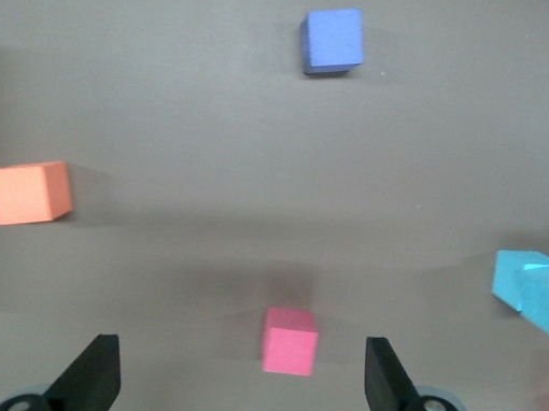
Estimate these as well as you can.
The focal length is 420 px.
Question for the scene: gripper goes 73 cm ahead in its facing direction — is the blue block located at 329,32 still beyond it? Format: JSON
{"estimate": false}
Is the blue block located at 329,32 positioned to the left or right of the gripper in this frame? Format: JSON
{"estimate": "right"}
